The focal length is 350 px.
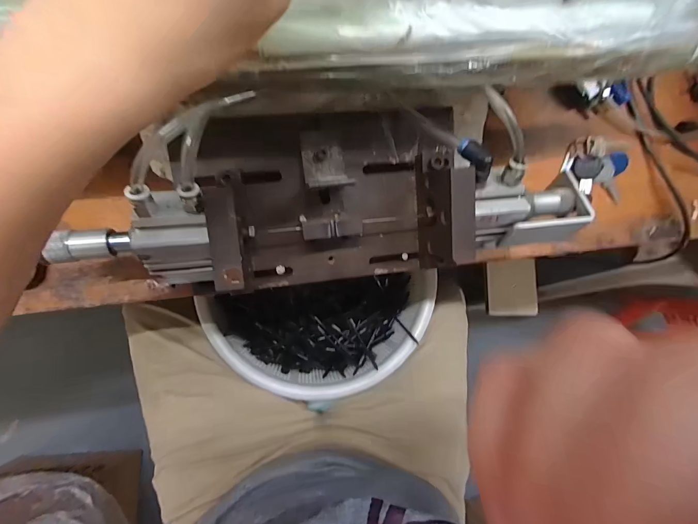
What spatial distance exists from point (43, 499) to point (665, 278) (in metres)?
1.420

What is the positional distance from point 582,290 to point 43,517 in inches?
53.69

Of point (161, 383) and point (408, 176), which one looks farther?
point (161, 383)

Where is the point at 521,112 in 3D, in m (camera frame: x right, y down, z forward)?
(0.201, -0.174, 0.402)

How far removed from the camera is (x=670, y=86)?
0.436 metres

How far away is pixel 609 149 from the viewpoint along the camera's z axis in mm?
402

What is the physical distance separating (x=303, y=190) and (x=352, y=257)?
76 millimetres

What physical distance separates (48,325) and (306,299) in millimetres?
1028

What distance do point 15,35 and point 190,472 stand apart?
0.467 metres

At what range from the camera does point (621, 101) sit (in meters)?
0.404

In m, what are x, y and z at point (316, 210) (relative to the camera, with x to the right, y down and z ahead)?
(-0.029, -0.046, 0.310)

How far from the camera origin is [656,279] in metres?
0.876

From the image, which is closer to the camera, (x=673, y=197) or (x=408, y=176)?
(x=408, y=176)

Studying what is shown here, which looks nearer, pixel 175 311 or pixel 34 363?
pixel 175 311

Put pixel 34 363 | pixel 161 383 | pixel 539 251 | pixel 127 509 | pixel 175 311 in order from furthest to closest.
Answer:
1. pixel 34 363
2. pixel 127 509
3. pixel 175 311
4. pixel 161 383
5. pixel 539 251

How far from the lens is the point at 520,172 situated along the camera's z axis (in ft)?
0.893

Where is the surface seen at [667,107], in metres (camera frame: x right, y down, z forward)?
(0.397, -0.192, 0.431)

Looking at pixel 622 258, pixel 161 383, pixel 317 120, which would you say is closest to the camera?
pixel 317 120

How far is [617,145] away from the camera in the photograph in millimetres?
404

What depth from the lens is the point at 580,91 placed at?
0.384 meters

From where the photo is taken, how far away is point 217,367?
46.4 centimetres

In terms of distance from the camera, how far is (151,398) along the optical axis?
0.440 meters

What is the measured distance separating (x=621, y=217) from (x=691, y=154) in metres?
0.114
